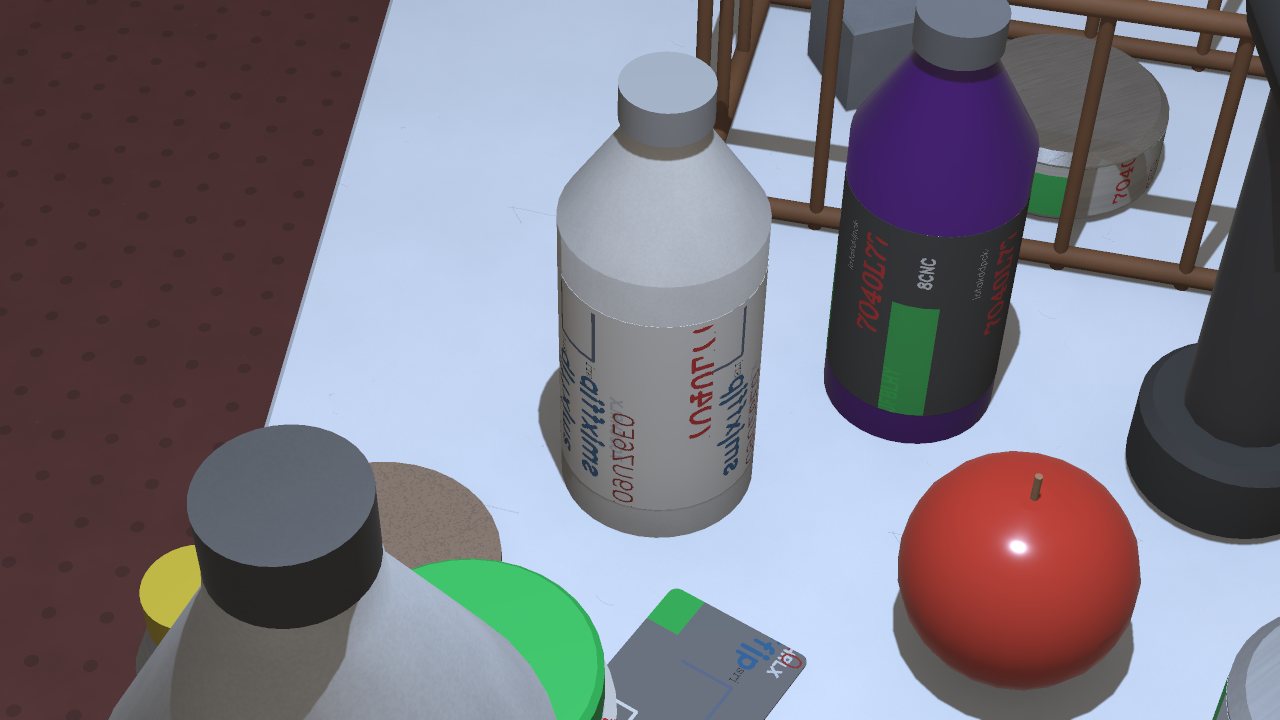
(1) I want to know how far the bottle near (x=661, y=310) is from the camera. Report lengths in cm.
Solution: 65.3 cm
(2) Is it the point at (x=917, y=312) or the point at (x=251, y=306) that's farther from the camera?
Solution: the point at (x=251, y=306)
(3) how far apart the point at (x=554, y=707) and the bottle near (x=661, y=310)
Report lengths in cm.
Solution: 15.4 cm
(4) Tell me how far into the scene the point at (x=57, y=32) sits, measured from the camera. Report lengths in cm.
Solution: 216.8 cm
